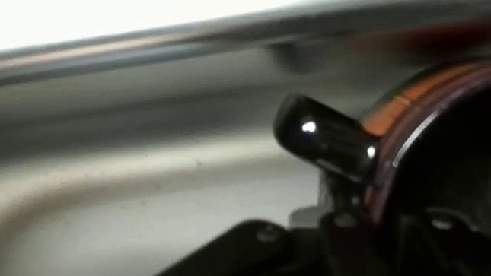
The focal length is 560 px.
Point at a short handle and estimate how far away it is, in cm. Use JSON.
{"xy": [325, 135], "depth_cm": 14.8}
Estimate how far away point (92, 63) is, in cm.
14.2
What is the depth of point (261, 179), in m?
0.27
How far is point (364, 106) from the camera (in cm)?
24.7
